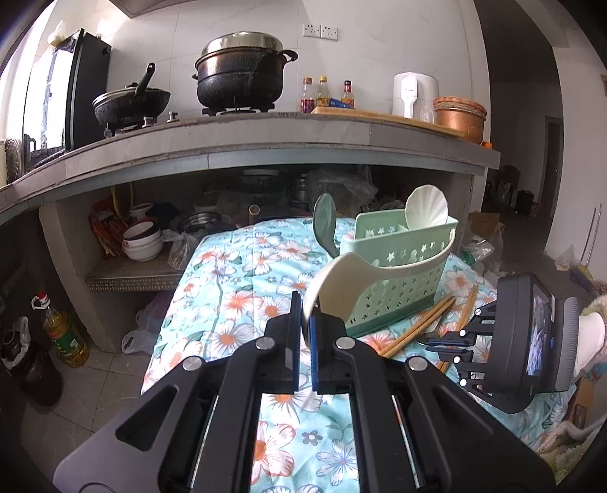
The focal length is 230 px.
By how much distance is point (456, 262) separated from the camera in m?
0.42

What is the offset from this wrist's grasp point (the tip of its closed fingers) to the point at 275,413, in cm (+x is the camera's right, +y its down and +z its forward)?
(-2.8, 12.9, 4.5)

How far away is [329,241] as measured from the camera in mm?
259

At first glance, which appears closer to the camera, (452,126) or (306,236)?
(306,236)

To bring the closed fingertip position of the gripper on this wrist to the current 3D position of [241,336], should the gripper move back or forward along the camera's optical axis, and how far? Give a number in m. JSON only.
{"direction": "forward", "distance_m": 0.124}

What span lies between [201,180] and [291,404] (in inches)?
39.35

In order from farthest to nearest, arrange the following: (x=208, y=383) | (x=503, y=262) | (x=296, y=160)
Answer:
1. (x=503, y=262)
2. (x=296, y=160)
3. (x=208, y=383)

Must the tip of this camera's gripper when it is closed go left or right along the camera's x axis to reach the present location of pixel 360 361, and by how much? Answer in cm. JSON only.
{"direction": "right", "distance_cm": 1.8}

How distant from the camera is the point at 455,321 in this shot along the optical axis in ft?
0.93

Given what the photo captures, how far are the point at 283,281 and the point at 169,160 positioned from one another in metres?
0.38

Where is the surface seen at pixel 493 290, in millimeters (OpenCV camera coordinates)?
(359, 94, 328)

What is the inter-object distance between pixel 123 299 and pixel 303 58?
137.7 cm

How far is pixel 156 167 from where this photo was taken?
448 mm

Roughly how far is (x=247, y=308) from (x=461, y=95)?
170.1 cm

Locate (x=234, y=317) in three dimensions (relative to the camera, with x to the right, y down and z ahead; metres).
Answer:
(-0.092, 0.099, 0.284)

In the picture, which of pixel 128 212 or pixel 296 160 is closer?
pixel 296 160

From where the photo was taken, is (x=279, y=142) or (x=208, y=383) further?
(x=279, y=142)

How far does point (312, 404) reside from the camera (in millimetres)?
186

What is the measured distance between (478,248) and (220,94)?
45.10 inches

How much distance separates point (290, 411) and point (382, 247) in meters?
0.19

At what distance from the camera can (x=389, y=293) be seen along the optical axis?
27.1 cm

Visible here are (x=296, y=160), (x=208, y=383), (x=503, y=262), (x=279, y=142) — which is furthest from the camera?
(x=503, y=262)

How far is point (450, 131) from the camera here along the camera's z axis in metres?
0.51

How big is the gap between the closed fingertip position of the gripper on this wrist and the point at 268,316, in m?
0.18

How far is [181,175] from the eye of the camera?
962 mm

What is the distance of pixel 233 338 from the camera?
0.25m

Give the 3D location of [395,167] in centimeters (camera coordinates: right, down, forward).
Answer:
(43.1, -34.8, 100.8)
